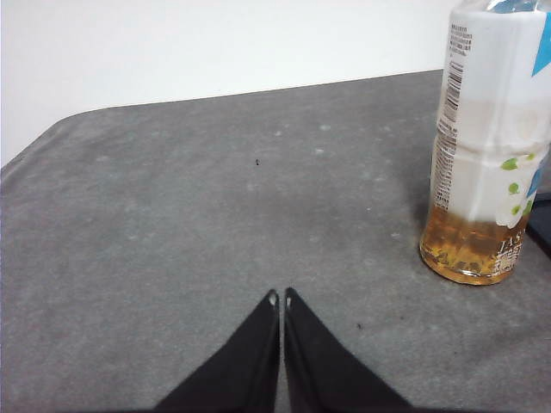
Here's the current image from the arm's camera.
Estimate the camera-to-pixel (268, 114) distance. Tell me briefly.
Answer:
It's about 58.0 cm away.
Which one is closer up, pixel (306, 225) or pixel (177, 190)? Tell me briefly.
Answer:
Going with pixel (306, 225).
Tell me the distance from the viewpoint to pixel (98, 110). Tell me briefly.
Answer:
Estimated at 67.7 cm.
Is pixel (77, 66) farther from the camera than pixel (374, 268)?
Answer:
Yes
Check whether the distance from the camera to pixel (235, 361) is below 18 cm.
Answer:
Yes
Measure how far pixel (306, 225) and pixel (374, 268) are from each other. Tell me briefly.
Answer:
About 7.6 cm apart.
